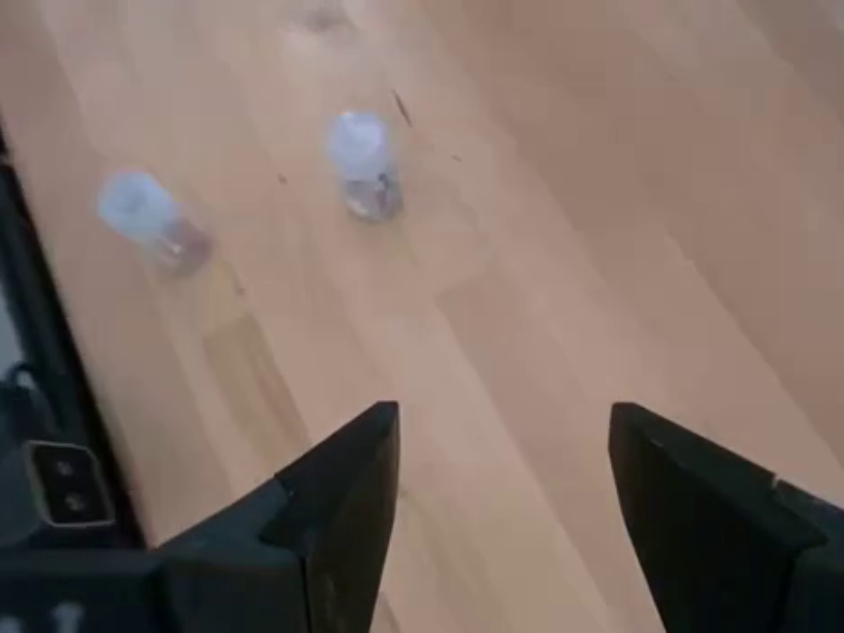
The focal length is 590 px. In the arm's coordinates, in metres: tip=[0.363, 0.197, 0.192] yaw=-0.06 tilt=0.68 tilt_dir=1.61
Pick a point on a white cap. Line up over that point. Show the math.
White cap: at (139, 208)
Where the gripper would land: (516, 486)
Offset right in the picture: about -0.182 m
Offset up in the picture: about 0.129 m
Picture right, in the arm's axes = (cos(yaw), sin(yaw)) = (cos(-0.06), sin(-0.06)) = (0.998, -0.060)
Picture up, in the arm's axes = (-sin(yaw), cos(yaw)) = (0.060, 0.998)
Move = offset right * picture right + offset up * picture up = -0.182 * (0.998, -0.060) + 0.129 * (0.060, 0.998) = (-0.174, 0.140) m
New position = tip + move = (0.363, 0.197) + (-0.174, 0.140) = (0.189, 0.337) m
Length of the move = sqrt((-0.174)^2 + 0.140^2) = 0.223 m
Lined up to begin with (within 0.02 m)? 0.223 >= 0.02, so no
